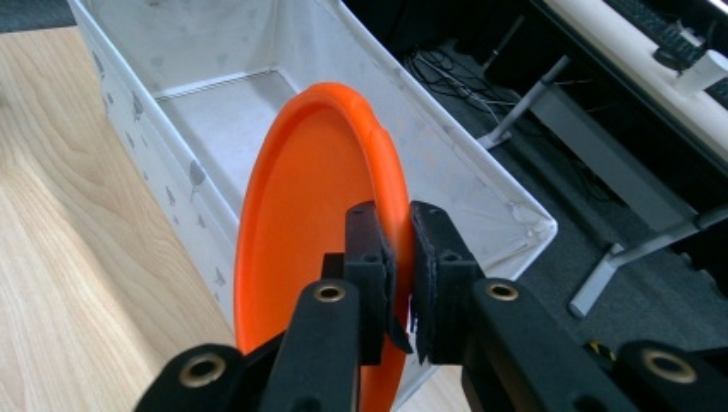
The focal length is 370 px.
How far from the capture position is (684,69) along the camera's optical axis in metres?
1.058

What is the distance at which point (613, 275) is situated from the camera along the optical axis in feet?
5.576

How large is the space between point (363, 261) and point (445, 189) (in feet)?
1.357

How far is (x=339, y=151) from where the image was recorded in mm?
182

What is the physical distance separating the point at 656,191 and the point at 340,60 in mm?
1512

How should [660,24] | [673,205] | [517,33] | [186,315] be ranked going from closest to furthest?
[186,315], [660,24], [673,205], [517,33]

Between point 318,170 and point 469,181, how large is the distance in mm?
289

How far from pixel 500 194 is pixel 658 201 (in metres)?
1.450

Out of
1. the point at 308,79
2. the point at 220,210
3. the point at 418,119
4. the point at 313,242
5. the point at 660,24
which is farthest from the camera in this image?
the point at 660,24

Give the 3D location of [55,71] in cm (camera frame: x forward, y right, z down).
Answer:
(49.3, -41.0, -17.9)

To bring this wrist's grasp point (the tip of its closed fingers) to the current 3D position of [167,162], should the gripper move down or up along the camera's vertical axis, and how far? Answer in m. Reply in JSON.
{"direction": "up", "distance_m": 0.043}

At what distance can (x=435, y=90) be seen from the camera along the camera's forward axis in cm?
195.2

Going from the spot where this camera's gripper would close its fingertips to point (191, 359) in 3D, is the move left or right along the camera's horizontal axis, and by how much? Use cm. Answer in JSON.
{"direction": "left", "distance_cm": 3.6}

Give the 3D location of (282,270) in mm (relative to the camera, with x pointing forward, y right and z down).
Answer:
(228, -49, 40)

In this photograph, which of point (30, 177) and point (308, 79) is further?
point (308, 79)

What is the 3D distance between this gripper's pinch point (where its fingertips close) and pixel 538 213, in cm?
33.2

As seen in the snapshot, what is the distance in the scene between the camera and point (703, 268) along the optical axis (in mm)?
1893

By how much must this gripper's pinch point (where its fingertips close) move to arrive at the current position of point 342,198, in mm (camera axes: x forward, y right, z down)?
(70, -19, -10)

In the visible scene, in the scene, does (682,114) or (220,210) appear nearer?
(220,210)

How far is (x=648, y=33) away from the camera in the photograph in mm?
1155

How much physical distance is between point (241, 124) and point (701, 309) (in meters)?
2.251

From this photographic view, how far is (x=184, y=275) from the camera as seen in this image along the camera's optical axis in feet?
1.367

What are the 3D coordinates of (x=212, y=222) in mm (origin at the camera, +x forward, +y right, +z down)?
(285, -116, 13)

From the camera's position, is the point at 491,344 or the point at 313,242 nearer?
the point at 491,344

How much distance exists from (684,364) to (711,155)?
111.1cm

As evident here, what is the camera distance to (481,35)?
2.089m

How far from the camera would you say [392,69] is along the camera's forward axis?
459 millimetres
